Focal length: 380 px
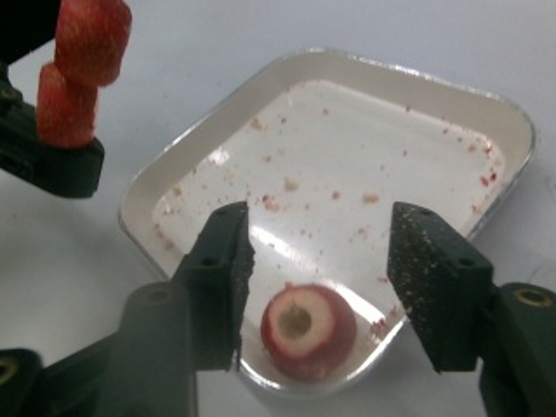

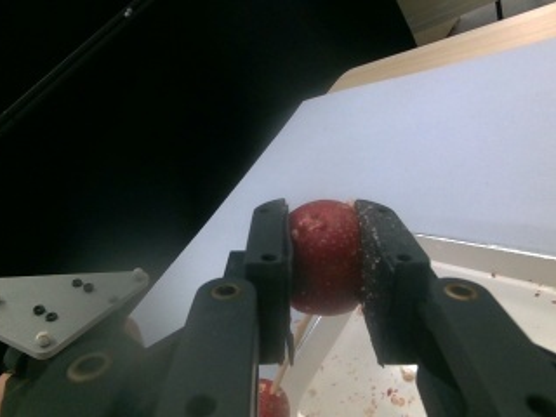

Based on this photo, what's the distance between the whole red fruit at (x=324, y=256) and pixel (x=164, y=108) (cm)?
107.8 centimeters
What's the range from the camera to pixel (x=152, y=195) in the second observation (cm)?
109.3 centimeters
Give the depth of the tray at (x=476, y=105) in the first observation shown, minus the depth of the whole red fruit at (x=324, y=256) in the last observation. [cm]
6.6 centimeters
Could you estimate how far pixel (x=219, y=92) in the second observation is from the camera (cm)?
112.1 centimeters
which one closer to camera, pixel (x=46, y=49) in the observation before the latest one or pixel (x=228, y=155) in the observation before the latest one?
Pixel (x=228, y=155) in the observation before the latest one
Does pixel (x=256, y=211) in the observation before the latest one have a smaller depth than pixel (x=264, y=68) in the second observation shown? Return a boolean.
True
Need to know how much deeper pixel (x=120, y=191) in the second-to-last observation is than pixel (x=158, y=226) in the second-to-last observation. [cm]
3.1 centimeters
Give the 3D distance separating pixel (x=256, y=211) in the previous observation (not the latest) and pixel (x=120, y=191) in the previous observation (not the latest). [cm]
9.5 centimeters
